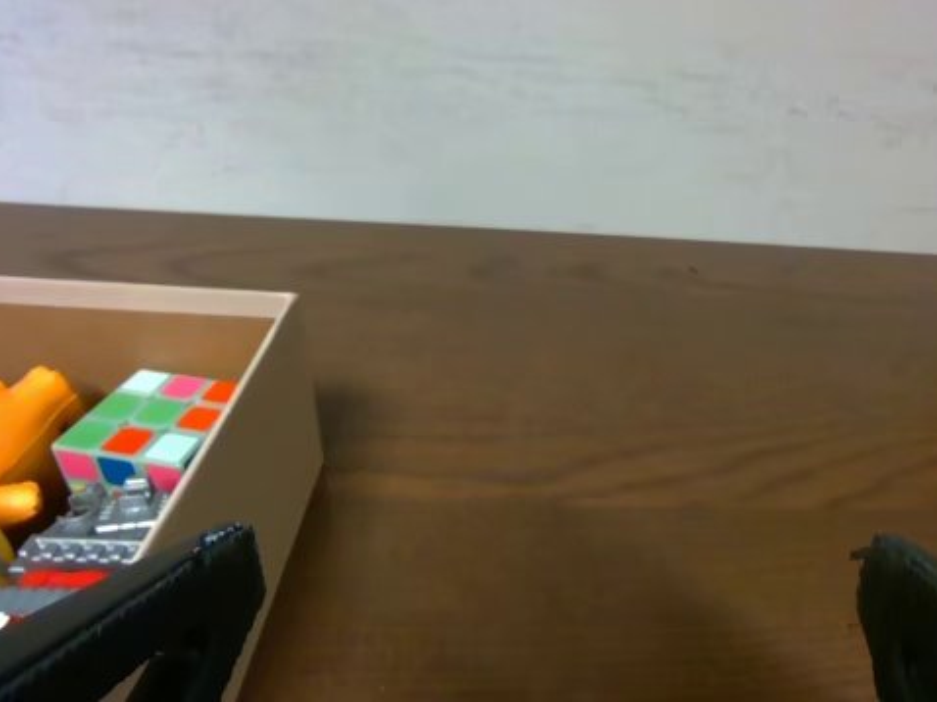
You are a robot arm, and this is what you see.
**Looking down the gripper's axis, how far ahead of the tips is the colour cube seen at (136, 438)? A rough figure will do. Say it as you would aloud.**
Five inches.

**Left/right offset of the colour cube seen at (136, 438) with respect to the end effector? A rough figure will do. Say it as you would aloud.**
Six inches left.

